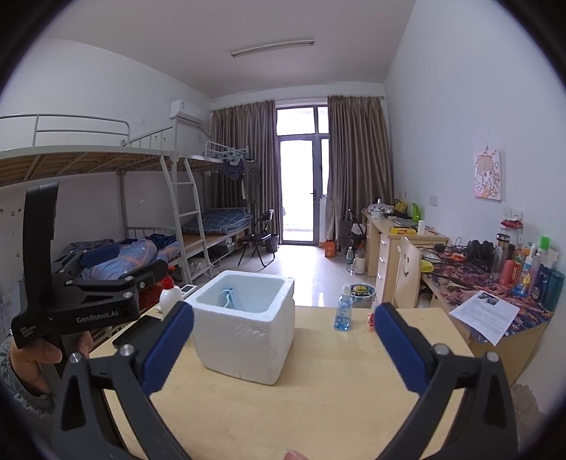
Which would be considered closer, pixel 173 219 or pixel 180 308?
pixel 180 308

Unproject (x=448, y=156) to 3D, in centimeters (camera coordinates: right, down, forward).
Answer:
(139.6, -71.0, 133.2)

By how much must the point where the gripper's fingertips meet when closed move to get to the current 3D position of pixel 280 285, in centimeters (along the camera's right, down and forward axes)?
(-0.7, 6.0, 33.5)

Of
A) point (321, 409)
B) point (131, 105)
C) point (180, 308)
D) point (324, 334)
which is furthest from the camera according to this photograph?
point (131, 105)

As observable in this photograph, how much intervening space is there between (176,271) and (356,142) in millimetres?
3401

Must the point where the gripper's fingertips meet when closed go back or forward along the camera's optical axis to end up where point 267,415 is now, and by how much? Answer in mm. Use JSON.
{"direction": "forward", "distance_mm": 150}

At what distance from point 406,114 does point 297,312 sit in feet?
9.636

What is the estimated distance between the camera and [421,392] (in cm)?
5.7

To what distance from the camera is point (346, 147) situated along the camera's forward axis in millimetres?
3335

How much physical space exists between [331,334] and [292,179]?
3.658 m

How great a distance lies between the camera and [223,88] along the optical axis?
3280 mm

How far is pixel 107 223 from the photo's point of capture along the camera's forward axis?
1.942 m

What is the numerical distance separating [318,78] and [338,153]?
149.9 cm

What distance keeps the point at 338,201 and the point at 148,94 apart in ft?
11.632

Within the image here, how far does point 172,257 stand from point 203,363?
1784mm

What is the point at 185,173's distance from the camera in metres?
3.372

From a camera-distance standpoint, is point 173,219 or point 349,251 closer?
point 349,251

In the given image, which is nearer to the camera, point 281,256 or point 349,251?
point 349,251

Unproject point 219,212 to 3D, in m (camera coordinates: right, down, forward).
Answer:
(-1.138, -0.508, 3.730)

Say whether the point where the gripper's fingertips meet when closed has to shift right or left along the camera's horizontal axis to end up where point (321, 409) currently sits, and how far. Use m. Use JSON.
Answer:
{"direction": "right", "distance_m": 0.064}

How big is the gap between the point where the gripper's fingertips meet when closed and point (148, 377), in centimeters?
9.0

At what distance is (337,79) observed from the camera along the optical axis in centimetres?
300.3

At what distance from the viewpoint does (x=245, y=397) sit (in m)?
0.318

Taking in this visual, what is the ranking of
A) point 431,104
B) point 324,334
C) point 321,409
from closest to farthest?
point 321,409
point 324,334
point 431,104

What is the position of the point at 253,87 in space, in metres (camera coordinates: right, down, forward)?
(-0.570, -2.944, 3.389)

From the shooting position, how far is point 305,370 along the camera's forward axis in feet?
1.275

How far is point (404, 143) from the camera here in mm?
2490
